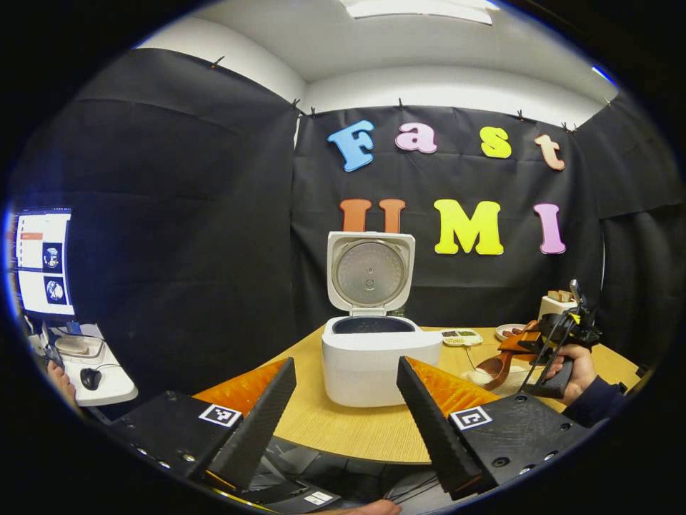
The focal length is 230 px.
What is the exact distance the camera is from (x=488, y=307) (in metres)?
0.903

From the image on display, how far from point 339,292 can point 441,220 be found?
0.707 meters

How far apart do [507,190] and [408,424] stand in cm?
119.9

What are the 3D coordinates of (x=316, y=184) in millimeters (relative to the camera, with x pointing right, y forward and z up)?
(-144, 1134, 430)

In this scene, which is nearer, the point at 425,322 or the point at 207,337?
the point at 207,337

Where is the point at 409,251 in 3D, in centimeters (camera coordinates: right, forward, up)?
(17.2, 57.6, 1.8)

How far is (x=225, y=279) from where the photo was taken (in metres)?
0.831

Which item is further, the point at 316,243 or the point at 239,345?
the point at 316,243

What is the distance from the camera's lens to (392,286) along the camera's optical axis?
597mm

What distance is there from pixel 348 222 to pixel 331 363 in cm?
85.6

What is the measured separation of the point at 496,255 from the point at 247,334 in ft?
4.016

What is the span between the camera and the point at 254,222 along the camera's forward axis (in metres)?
0.940

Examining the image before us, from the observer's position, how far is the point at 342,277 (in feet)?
1.921

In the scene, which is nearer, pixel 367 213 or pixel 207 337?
pixel 207 337

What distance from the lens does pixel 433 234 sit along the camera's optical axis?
1.015m

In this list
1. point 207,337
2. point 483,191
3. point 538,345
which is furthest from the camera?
point 483,191

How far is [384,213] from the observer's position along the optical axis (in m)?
1.076

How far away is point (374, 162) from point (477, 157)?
562 millimetres

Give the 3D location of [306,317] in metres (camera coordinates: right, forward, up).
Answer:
(-0.196, 1.149, -0.354)

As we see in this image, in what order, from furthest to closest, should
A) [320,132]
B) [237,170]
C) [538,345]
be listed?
1. [320,132]
2. [237,170]
3. [538,345]

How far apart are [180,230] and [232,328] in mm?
496

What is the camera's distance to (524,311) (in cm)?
83.5

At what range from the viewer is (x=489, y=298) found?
90.6 cm
